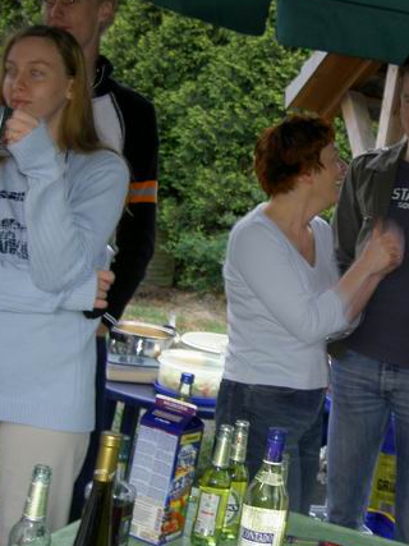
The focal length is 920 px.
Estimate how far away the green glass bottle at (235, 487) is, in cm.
184.1
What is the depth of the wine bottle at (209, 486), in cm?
178.6
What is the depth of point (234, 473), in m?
1.810
